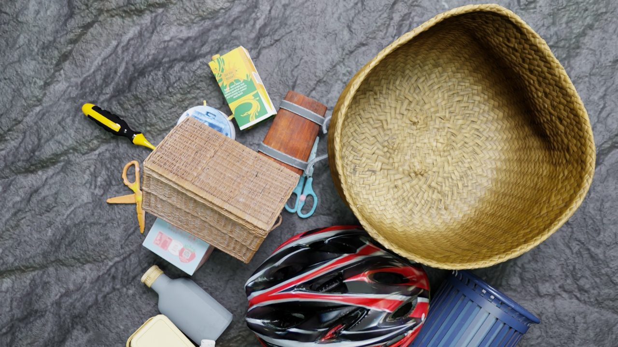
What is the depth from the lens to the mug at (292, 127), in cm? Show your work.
Edges: (310, 98), (279, 164)
Physical span across the view ≈ 11.2 cm
Span in the image = sqrt((310 - 279)^2 + (164 - 98)^2) = 73 px
Focal length ≈ 440 px
Depth = focal length * physical span / span in the image = 440 * 11.2 / 73 = 67.5 cm
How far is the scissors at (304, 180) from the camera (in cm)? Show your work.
Edges: (318, 137), (285, 209)
Physical span across the view ≈ 13.0 cm
Span in the image = sqrt((318 - 285)^2 + (209 - 137)^2) = 79 px
Depth = focal length * physical span / span in the image = 440 * 13.0 / 79 = 72.4 cm
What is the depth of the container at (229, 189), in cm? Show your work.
Edges: (147, 156), (278, 225)
Physical span across the view ≈ 21.3 cm
Span in the image = sqrt((278 - 147)^2 + (225 - 156)^2) = 148 px
Depth = focal length * physical span / span in the image = 440 * 21.3 / 148 = 63.3 cm
